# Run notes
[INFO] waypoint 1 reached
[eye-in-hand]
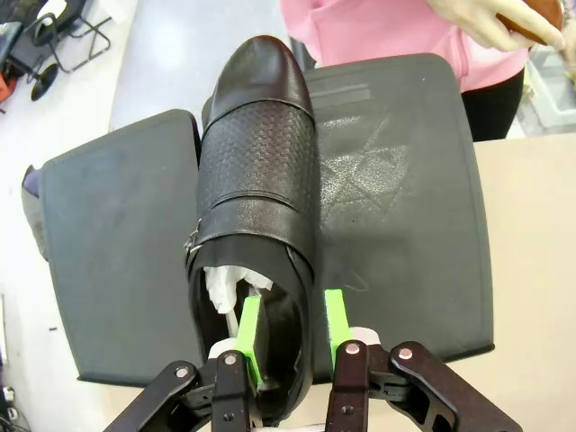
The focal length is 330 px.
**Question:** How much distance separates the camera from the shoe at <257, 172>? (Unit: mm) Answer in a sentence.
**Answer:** That's 177mm.

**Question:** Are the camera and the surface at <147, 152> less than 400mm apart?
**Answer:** Yes.

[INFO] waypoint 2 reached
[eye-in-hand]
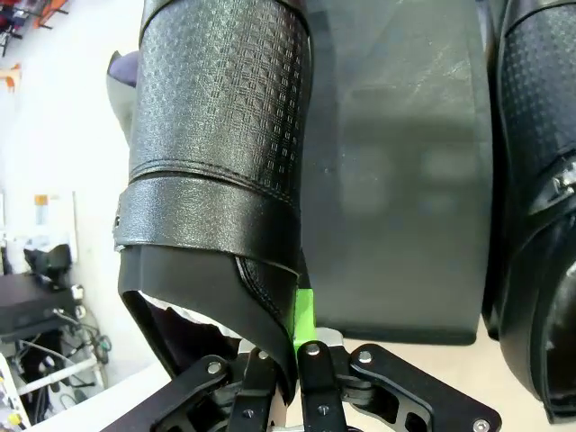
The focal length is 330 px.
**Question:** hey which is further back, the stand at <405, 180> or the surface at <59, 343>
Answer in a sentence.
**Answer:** The surface at <59, 343> is further.

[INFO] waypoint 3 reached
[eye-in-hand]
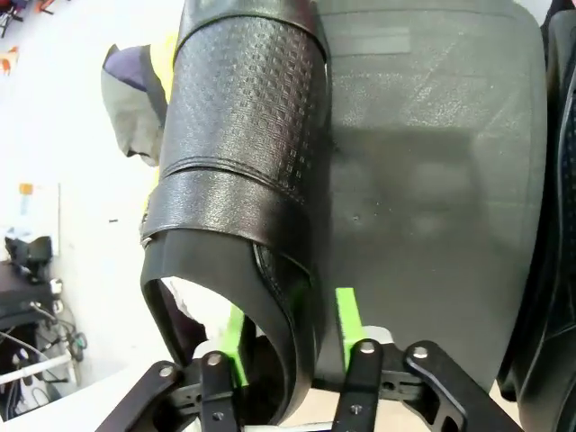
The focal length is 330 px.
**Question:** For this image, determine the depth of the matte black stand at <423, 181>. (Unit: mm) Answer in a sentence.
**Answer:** It's about 160mm away.

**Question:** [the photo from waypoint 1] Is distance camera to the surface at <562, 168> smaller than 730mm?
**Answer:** Yes.

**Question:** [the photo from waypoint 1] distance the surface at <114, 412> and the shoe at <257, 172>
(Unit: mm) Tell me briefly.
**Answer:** roughly 393mm

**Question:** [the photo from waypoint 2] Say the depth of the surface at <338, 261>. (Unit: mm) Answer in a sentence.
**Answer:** The camera is 228mm from the surface at <338, 261>.

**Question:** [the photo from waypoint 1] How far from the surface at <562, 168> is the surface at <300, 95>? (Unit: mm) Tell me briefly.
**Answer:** About 336mm, straight-line.

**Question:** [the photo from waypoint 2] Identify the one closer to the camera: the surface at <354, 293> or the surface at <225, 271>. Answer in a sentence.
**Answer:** That's the surface at <225, 271>.

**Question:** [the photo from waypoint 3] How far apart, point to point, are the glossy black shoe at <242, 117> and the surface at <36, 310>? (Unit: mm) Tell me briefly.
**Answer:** About 2310mm, straight-line.

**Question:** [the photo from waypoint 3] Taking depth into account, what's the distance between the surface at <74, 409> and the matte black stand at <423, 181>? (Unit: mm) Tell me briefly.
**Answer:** approx 1516mm

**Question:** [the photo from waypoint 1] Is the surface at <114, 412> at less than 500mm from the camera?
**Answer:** Yes.

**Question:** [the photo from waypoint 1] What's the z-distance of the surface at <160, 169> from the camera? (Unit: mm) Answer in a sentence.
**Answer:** It's about 263mm away.

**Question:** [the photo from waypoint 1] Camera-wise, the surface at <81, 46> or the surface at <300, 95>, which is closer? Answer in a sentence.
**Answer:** The surface at <300, 95> is closer.

